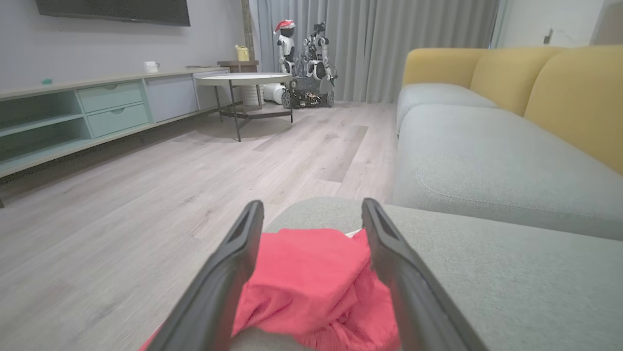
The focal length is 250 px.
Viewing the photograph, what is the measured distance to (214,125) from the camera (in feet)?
8.304

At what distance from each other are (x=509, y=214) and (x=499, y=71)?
169.3 centimetres

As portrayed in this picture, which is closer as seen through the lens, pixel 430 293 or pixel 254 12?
pixel 430 293

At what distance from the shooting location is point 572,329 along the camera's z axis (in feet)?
0.718

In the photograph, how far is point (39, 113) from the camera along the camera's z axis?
1.429m

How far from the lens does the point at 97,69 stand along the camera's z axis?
71.02 inches

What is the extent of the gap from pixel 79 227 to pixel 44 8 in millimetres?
1396

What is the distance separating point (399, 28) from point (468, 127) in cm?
292.6

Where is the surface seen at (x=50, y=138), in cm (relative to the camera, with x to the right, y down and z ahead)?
(-169.3, -24.3, 154.3)

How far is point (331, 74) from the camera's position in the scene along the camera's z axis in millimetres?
3313

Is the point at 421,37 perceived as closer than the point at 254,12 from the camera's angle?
Yes

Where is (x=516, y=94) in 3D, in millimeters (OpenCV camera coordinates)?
(1187, -471, 1418)

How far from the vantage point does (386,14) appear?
10.632 ft

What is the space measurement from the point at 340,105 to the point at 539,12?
83.53 inches

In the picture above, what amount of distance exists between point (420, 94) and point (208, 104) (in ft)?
6.340

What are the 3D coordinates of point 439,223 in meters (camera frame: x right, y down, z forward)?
(0.208, 0.077, 0.397)

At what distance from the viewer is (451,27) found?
3.080 metres

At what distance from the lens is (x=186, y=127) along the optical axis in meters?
2.474

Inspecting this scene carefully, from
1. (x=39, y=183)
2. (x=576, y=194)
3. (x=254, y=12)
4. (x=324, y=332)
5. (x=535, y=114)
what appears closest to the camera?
(x=324, y=332)

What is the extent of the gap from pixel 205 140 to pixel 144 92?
53.6 cm

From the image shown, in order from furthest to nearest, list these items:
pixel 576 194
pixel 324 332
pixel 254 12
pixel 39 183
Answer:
1. pixel 254 12
2. pixel 39 183
3. pixel 576 194
4. pixel 324 332

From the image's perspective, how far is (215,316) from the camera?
60 millimetres

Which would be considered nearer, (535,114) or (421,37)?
(535,114)
